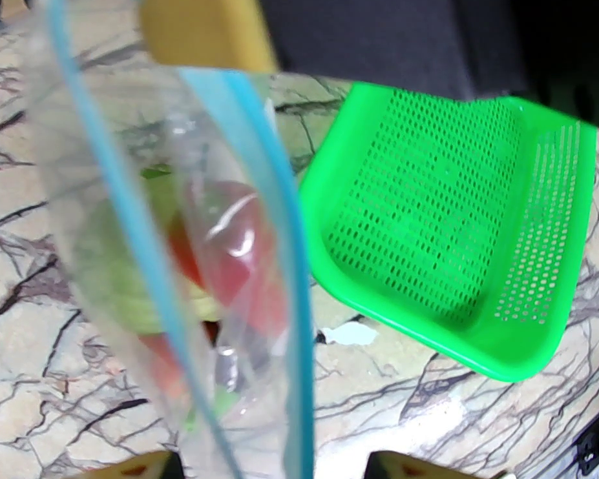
Prompt: Please identify which of pixel column 106, row 454 and pixel column 398, row 396 is nearest the camera.
Response: Pixel column 106, row 454.

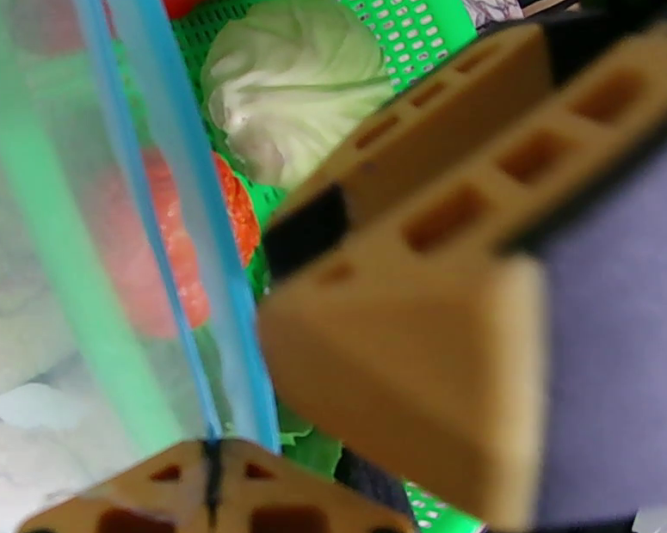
Prompt: Please identify which of pixel column 40, row 388 and pixel column 389, row 49 is nearest the camera.
Response: Pixel column 40, row 388.

